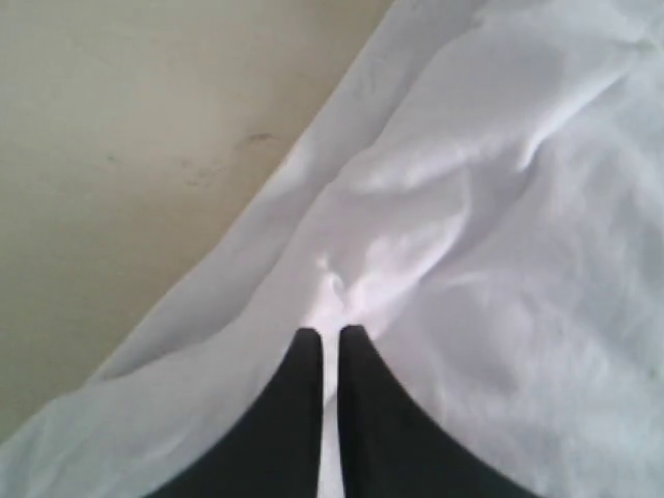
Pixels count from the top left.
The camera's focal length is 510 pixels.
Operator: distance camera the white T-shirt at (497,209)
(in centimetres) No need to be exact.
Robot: 19 centimetres.
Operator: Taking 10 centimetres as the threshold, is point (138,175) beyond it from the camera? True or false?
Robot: True.
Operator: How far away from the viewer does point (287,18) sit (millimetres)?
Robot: 229 millimetres.
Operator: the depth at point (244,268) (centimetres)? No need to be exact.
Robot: 21 centimetres.
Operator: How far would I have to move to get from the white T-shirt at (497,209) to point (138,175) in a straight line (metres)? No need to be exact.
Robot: 0.15 metres.
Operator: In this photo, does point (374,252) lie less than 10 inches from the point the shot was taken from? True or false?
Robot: True.
